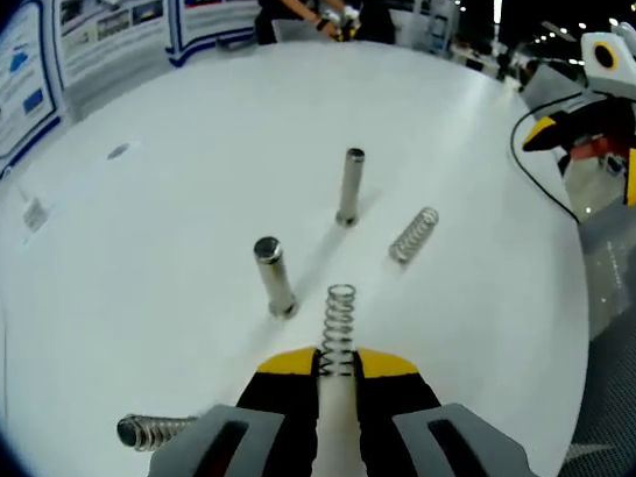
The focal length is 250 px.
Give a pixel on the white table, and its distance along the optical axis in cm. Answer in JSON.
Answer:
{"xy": [176, 158], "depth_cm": 23.6}

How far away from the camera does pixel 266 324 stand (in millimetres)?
131

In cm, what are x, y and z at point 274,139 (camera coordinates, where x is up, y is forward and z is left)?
(11.0, 25.5, 4.9)

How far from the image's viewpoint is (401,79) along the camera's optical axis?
47.9 centimetres

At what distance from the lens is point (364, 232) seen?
174mm

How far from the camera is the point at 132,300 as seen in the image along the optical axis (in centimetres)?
13.3

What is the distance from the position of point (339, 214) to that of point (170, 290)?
5.08 inches

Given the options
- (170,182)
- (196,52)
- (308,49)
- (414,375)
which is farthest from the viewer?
(196,52)

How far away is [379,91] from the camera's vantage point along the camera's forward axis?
0.388 meters

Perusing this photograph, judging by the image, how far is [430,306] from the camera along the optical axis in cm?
13.7

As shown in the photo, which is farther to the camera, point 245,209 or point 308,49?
point 308,49

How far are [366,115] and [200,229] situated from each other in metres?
0.259

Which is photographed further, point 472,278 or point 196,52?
point 196,52

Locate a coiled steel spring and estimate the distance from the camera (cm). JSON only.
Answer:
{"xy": [338, 319], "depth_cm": 13.4}

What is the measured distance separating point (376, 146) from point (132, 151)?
0.324 meters

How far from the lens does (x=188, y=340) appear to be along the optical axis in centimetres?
12.2

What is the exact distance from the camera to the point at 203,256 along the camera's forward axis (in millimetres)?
158

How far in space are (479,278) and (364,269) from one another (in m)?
0.086

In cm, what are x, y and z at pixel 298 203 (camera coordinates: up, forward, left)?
(2.8, 19.1, 1.5)
